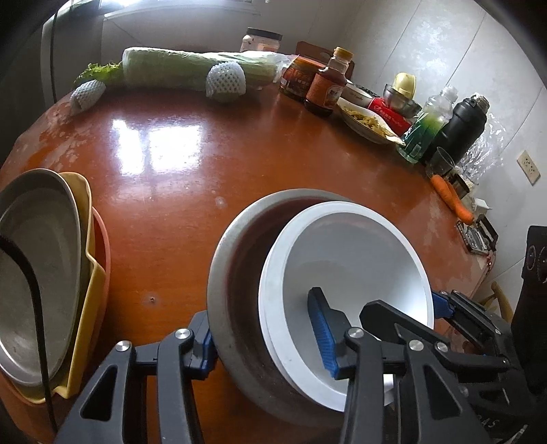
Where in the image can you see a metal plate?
(41, 256)

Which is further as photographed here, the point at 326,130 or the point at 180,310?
the point at 326,130

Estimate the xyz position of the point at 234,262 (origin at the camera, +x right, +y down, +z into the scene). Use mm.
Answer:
(-17, 11, 95)

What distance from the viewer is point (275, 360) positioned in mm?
66

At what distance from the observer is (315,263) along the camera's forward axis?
127mm

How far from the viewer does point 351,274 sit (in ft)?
0.437

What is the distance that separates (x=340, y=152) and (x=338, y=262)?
0.224 metres

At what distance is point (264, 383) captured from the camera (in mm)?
70

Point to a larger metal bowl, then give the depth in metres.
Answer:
(232, 260), 0.095 metres

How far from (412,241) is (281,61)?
0.378 m

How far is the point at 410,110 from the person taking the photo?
0.375 m

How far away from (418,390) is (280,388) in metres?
0.054

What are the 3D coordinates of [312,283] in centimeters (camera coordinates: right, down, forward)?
(2.5, 2.8, 12.8)

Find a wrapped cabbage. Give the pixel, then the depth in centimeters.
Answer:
(191,68), 23.7 centimeters

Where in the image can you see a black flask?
(462,126)

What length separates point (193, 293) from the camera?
128 mm

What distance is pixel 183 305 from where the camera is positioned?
0.122 m

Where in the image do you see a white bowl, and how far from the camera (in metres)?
[342,260], 0.131 metres

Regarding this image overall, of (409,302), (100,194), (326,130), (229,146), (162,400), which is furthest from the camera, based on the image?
(326,130)

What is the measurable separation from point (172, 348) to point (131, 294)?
7.2 centimetres

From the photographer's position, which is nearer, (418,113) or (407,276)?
(407,276)

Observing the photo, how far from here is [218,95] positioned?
252 millimetres

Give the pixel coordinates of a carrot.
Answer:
[451, 198]
